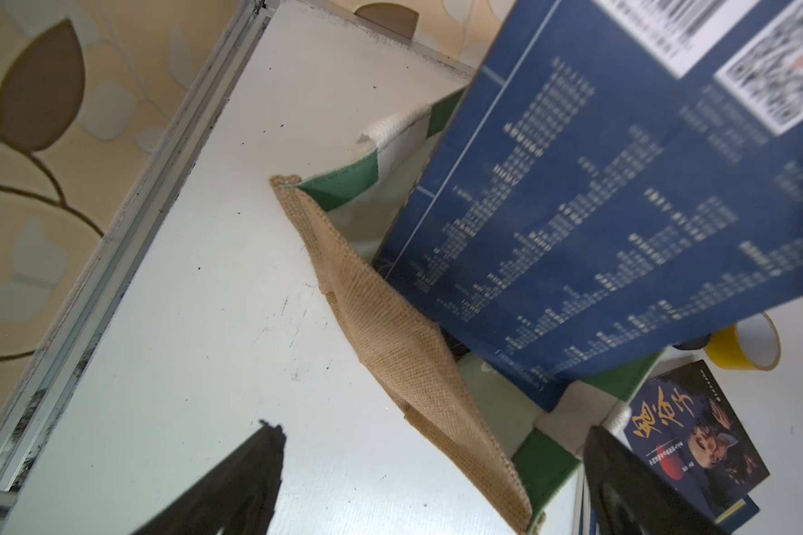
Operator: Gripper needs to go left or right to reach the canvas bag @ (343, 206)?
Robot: left
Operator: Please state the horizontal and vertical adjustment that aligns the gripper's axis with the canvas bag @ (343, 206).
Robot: left by 0.050 metres; up by 0.042 metres
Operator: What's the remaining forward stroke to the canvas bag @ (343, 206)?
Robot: 0.103 metres
